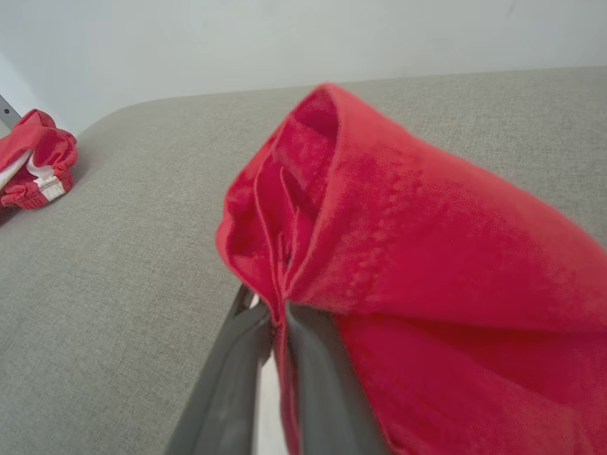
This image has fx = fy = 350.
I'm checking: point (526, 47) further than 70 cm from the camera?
no

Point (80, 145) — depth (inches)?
17.5 in

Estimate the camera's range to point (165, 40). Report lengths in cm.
60.9 cm

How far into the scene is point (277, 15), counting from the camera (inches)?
19.4 in

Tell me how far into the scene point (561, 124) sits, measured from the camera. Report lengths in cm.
20.4 cm

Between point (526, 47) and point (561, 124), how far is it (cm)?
26.2 cm

